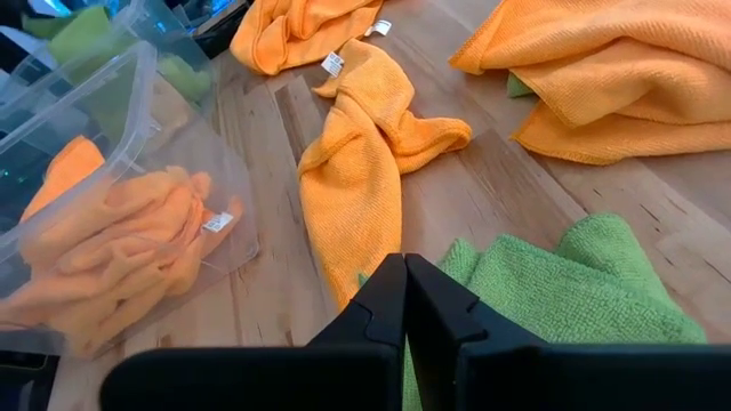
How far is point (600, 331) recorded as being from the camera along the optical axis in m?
0.16

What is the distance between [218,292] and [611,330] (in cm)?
30.1

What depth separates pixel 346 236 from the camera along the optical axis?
27.1 centimetres

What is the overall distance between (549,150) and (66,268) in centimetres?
36.7

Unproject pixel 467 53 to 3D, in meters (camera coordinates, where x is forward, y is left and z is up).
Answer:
(0.311, -0.079, 0.130)

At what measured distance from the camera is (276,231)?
34.5 centimetres

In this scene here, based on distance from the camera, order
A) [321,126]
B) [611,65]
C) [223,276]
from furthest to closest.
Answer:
[321,126], [223,276], [611,65]

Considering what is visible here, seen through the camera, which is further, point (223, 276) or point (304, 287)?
point (223, 276)

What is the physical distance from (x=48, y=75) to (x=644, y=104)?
1.906 feet

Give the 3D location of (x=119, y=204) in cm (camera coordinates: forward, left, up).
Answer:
(26.5, 18.3, 0.2)

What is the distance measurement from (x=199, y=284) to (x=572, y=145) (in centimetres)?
32.6

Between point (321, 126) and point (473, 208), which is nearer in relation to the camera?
point (473, 208)

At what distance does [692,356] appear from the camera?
3.5 cm

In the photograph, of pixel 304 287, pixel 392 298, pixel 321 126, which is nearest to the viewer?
pixel 392 298

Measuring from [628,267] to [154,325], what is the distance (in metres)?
0.38

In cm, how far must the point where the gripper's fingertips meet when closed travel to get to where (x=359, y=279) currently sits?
14.2

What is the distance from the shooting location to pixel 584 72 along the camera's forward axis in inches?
9.06

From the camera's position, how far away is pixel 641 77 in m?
0.21

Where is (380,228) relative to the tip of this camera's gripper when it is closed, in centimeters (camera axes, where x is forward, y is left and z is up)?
(15.1, 0.5, 0.3)

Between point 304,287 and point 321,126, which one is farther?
point 321,126

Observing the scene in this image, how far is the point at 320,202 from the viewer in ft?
1.00

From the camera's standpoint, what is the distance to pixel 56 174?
310 millimetres

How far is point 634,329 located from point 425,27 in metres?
0.36

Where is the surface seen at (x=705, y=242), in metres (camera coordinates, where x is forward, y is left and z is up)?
(0.199, -0.179, -0.019)

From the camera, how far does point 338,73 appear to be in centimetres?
42.4

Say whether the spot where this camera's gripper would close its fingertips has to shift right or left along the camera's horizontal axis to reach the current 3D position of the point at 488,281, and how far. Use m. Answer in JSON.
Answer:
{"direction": "right", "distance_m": 0.049}

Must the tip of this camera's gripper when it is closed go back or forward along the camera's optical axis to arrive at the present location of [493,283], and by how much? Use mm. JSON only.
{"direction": "forward", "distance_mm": 83}
